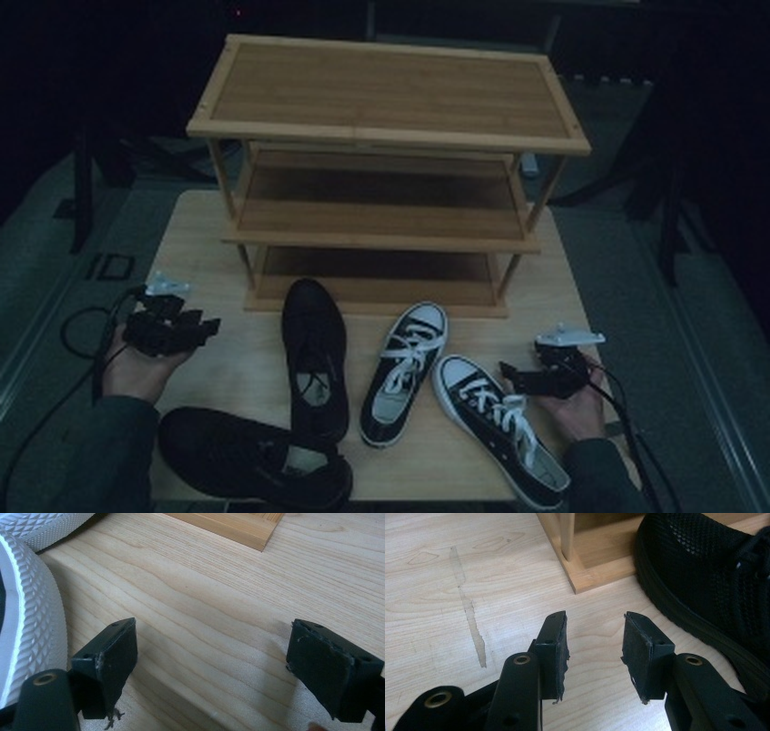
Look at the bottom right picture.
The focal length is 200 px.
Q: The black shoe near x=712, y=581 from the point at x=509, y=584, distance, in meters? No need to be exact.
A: 0.19
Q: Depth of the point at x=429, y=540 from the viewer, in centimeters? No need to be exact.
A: 23
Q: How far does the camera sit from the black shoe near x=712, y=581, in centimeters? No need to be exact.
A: 16
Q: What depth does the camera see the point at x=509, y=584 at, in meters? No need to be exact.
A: 0.21
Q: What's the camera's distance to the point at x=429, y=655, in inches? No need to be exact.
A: 7
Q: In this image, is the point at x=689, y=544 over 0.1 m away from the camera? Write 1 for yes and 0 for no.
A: 1
